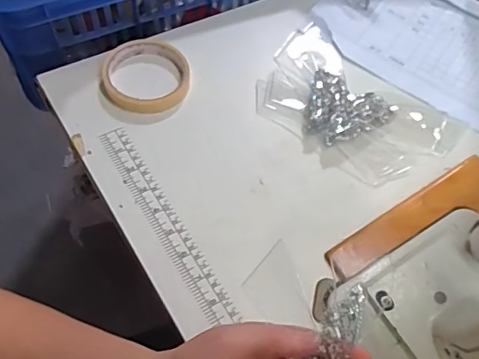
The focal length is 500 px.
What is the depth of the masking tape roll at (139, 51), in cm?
52.5
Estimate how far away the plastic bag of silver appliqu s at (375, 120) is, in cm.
53.3
